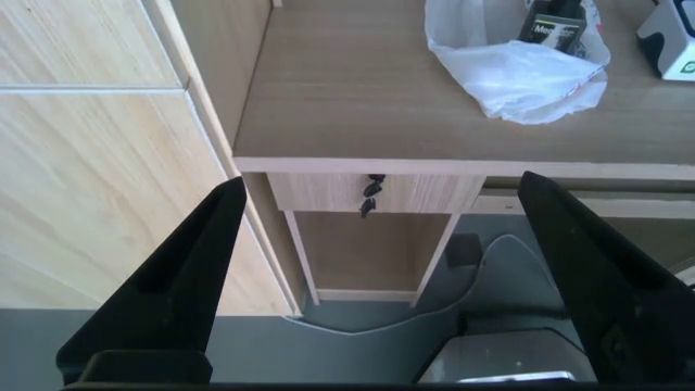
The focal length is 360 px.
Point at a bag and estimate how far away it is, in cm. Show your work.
Location: (532, 85)
Edge pixels: (441, 62), (608, 62)
Size in the image = 608 - 441 = 167 px
Real size ≈ 18.7 cm
Distance = focal length · real size / size in the image = 360 · 18.7 / 167 = 40.3 cm
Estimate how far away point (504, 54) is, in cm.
39.6
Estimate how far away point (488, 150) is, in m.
0.418
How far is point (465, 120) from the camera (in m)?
0.444
